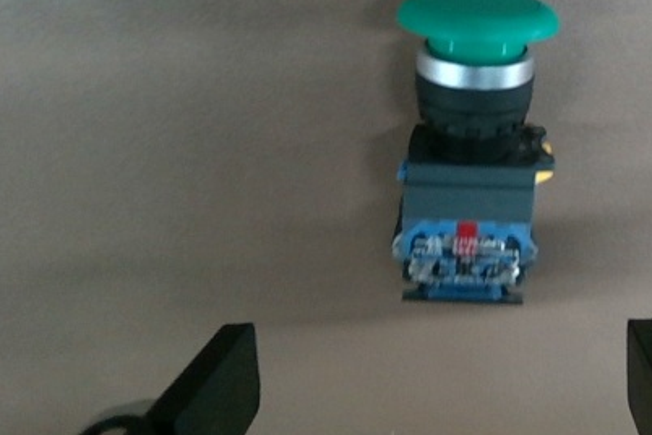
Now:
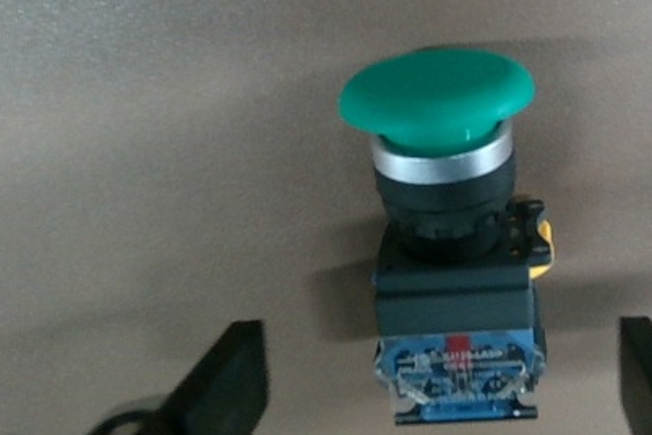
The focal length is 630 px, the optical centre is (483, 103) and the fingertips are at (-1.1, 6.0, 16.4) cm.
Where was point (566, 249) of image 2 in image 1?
[557, 177]
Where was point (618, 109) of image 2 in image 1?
[616, 59]
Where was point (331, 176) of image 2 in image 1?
[364, 85]
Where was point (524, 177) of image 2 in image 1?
[533, 106]
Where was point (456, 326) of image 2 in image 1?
[468, 215]
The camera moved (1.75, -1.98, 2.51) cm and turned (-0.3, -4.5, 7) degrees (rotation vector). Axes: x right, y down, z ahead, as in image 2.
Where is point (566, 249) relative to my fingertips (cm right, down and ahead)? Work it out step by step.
In image 1: (557, 177)
Lens distortion: small
With the camera's turn undone = (557, 177) rotated by (0.3, 4.5, -7) degrees = (616, 162)
Shift in y = 162 − 249 = -87 px
Pixels from centre = 162 − 103 = 59 px
Depth = (focal length × move down − pixels from centre × move ahead) / shift = (630 × (-1.98) − 59 × 2.51) / (-87) = (-1247.4 − 148.09) / (-87) = -1395.49 / (-87) = 16.0 cm
Right of the camera = (x − centre x) × depth / focal length = (566 − 483) × 16.0 / 630 = 2.1 cm
Down from the camera = (y − centre y) × depth / focal length = (249 − 103) × 16.0 / 630 = 3.7 cm
Offset = (right, down, depth) − fingertips = (2.1, 3.7, 16.0) − (-1.1, 6.0, 16.4) = (3.2, -2.3, -0.4) cm
Is that point where the fingertips would close? no
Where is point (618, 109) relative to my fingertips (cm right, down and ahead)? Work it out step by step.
In image 1: (616, 59)
Lens distortion: small
With the camera's turn undone = (616, 59) rotated by (0.3, 4.5, -7) degrees = (662, 36)
Shift in y = 36 − 109 = -73 px
Pixels from centre = 36 − 103 = -67 px
Depth = (focal length × move down − pixels from centre × move ahead) / shift = (630 × (-1.98) − (-67) × 2.51) / (-73) = (-1247.4 − (-168.17)) / (-73) = -1079.23 / (-73) = 14.8 cm
Right of the camera = (x − centre x) × depth / focal length = (618 − 483) × 14.8 / 630 = 3.2 cm
Down from the camera = (y − centre y) × depth / focal length = (109 − 103) × 14.8 / 630 = 0.1 cm
Offset = (right, down, depth) − fingertips = (3.2, 0.1, 14.8) − (-1.1, 6.0, 16.4) = (4.3, -5.9, -1.6) cm
Is that point where the fingertips would close? no
